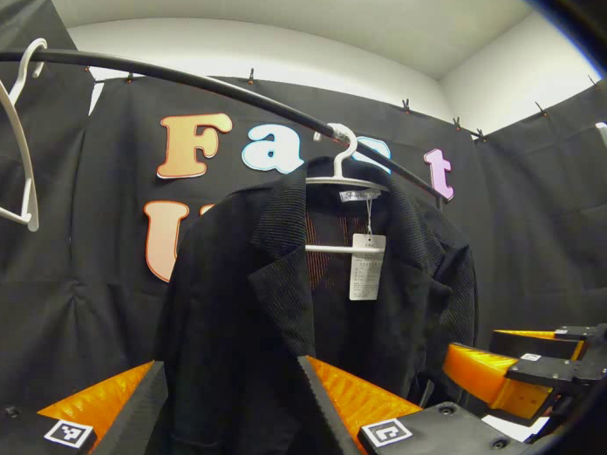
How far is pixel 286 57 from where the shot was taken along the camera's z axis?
1305 mm

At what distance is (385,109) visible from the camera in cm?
113.0

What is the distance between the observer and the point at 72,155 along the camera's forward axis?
2.304 ft

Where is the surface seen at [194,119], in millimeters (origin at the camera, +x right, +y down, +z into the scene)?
(-384, -466, 913)

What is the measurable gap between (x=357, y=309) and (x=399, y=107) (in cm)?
115.4

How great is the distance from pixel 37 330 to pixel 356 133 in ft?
4.42

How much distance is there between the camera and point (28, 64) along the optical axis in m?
0.36

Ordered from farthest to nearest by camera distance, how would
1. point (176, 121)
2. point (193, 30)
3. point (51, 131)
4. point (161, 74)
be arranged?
1. point (193, 30)
2. point (176, 121)
3. point (51, 131)
4. point (161, 74)

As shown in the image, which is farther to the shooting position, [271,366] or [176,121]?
[176,121]

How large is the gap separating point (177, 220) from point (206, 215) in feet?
1.88

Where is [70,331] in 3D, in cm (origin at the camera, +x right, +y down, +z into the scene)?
(-67.8, 36.7, 56.3)

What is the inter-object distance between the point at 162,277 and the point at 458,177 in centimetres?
123.8

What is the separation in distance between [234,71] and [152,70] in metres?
1.15

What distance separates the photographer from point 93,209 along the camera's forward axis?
0.74 m

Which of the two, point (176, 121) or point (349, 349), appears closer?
point (349, 349)

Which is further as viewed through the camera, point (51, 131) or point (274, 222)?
point (51, 131)

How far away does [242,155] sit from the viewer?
939 millimetres

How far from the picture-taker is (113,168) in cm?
80.4

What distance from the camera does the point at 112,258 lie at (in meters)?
0.76

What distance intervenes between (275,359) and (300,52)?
169.4 cm

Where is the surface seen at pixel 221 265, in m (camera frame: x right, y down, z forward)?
(-0.092, 0.049, 0.302)

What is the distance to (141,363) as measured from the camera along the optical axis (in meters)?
0.70

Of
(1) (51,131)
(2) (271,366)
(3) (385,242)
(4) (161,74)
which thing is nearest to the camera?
(4) (161,74)
